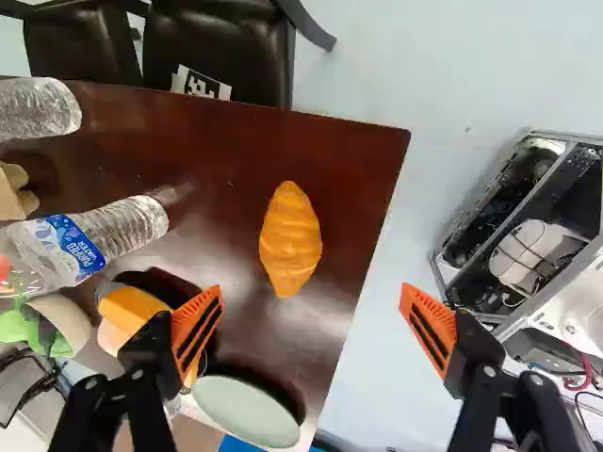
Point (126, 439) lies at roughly 72.6 cm from the camera.
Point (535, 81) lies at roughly 68.9 cm from the camera.
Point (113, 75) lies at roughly 59.2 cm from the camera.
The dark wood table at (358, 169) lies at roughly 22.0 cm from the camera.
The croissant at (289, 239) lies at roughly 22.8 cm from the camera.
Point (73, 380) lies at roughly 343.8 cm from the camera.
